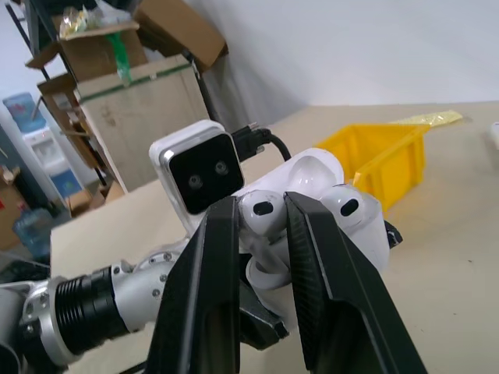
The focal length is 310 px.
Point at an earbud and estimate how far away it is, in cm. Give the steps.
Location: (341, 199)
Edge pixels: (332, 187), (358, 222)
Span in the image = √((358 − 332)² + (222 − 187)²) = 44 px
Actual span ≈ 1.5 cm
Depth = focal length × actual span ÷ span in the image = 310 × 1.5 ÷ 44 = 10.6 cm
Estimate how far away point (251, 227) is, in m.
0.097
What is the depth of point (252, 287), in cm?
11.4
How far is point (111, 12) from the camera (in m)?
1.023
